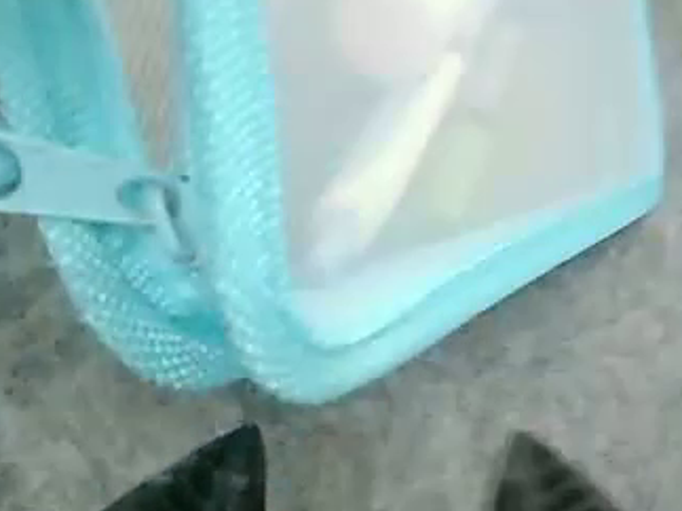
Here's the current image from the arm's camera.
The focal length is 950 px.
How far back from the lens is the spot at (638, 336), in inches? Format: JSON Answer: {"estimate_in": 10.8}
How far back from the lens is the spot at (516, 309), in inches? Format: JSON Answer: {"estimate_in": 9.9}
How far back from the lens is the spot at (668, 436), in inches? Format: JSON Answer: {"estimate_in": 10.8}
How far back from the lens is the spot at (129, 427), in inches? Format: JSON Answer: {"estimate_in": 7.7}
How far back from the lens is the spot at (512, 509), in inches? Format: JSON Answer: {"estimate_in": 4.5}
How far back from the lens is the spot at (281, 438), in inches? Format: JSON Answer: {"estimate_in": 8.3}
